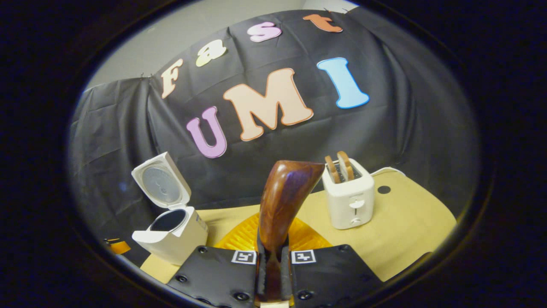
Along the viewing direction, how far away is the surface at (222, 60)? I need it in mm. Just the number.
568
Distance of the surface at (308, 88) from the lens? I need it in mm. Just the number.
555
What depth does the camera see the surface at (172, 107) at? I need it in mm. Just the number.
701
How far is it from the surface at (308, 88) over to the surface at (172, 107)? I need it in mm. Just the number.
880
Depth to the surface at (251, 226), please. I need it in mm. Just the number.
104
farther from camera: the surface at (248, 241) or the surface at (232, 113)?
surface at (232, 113)
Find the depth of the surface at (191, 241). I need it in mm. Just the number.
305
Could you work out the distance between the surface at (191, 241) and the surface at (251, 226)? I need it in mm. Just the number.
398
